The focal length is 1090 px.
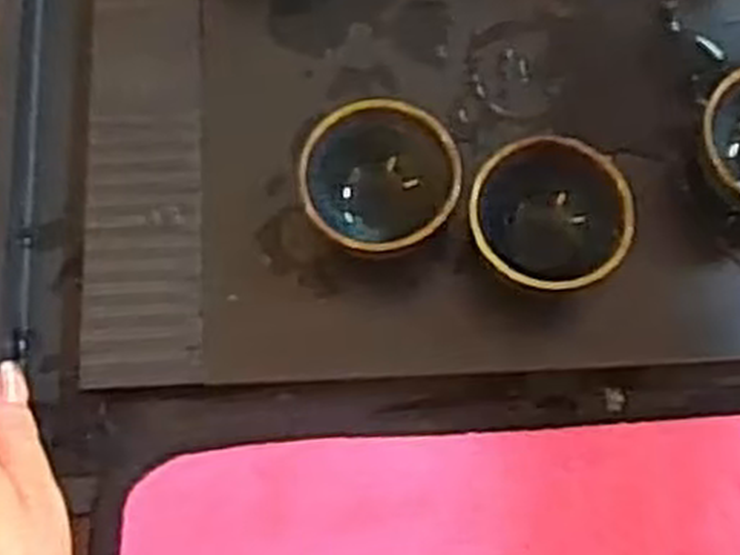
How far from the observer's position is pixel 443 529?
1.331ft

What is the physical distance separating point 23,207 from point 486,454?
0.740 feet

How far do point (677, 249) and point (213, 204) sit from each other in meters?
0.203

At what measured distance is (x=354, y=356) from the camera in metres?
0.464

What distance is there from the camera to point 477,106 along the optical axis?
48.4 cm

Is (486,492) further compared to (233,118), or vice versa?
(233,118)

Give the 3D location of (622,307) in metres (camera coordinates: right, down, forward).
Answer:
(0.110, 0.013, 0.470)

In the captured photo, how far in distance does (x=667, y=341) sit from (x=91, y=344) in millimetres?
244

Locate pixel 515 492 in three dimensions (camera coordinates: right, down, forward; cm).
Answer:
(5.5, 8.1, 41.2)

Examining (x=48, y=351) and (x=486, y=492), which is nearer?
(x=486, y=492)

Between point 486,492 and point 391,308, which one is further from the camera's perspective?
point 391,308

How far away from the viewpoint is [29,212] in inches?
18.79

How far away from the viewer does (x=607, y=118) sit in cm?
48.3

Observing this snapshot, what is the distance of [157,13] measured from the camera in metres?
0.500

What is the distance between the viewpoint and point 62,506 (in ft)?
1.337

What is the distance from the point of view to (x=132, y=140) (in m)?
0.479

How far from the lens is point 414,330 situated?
1.536ft

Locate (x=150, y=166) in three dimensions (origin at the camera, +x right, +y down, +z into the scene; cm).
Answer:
(-9.5, -4.8, 47.5)

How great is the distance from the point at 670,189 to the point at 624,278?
0.046 m

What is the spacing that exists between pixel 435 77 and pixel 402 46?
22 millimetres

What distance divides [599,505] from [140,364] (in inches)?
7.47
